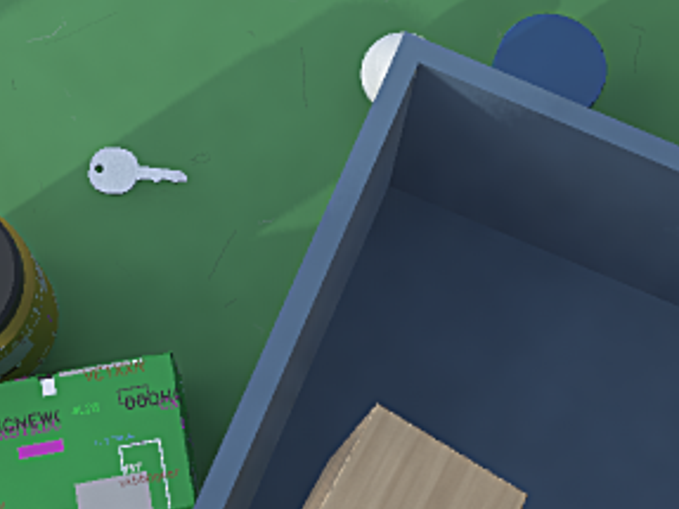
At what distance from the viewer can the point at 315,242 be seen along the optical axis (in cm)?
56.6

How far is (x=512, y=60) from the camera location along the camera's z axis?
27.49 inches

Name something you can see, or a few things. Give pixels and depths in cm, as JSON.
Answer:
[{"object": "box", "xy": [27, 465], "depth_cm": 64.5}, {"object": "key", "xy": [124, 171], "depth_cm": 74.3}]

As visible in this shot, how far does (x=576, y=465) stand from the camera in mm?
718

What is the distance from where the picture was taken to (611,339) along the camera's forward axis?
732 mm

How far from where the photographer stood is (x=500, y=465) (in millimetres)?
716
